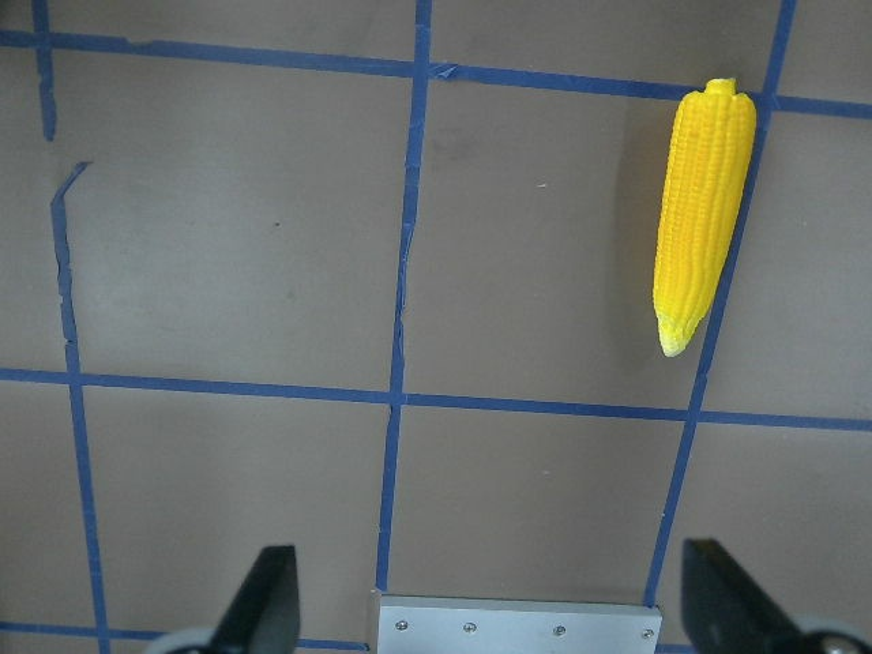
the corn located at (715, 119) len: 18.5 centimeters
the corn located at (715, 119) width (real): 4.7 centimeters
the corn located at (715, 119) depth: 38.7 centimeters
